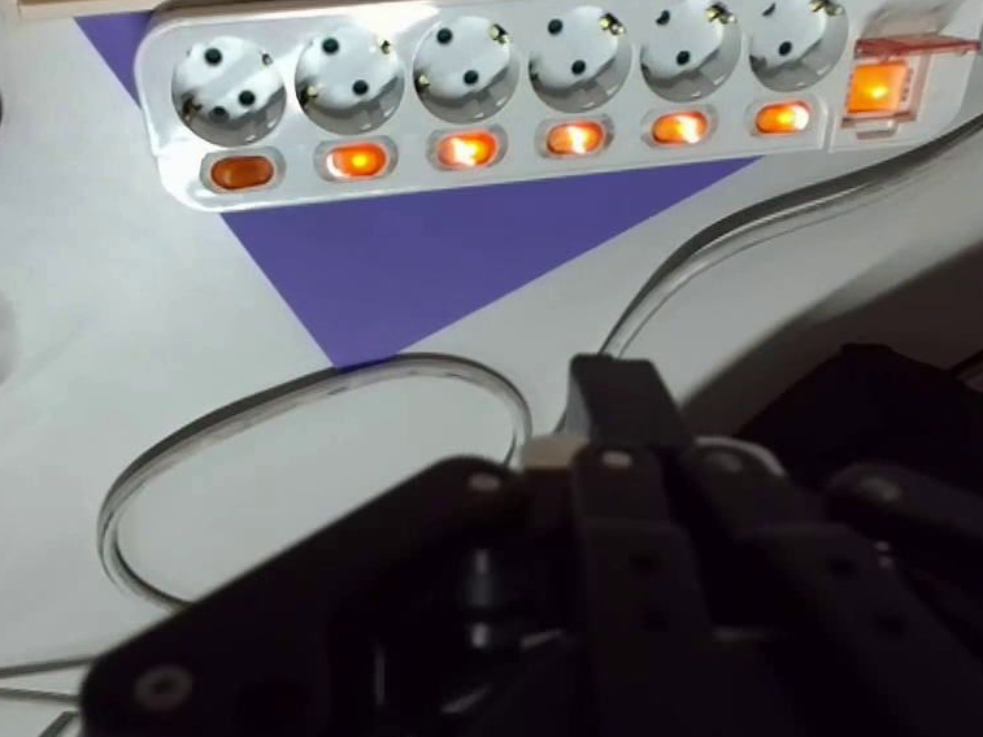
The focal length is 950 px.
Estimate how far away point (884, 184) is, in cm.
43.5
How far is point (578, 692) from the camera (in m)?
0.087
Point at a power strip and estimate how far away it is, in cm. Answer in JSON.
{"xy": [374, 94], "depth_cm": 35.6}
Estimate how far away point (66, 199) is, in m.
0.383
